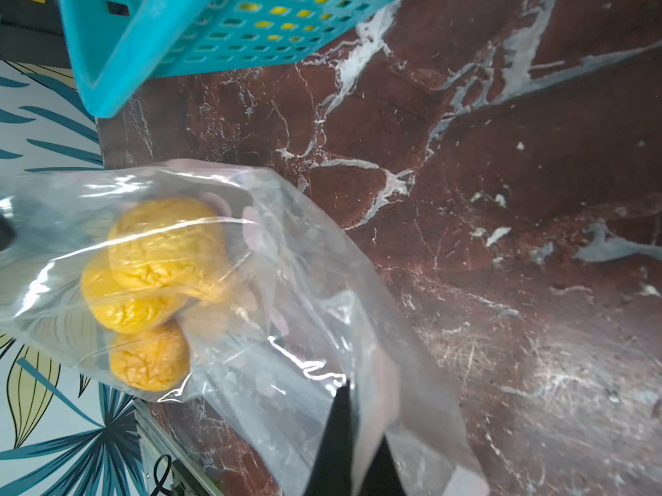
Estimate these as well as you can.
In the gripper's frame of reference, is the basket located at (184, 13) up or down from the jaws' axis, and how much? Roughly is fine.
About 10 cm up.

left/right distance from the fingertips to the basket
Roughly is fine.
I'd say 4 cm left.

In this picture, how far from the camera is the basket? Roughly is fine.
About 8 cm from the camera.

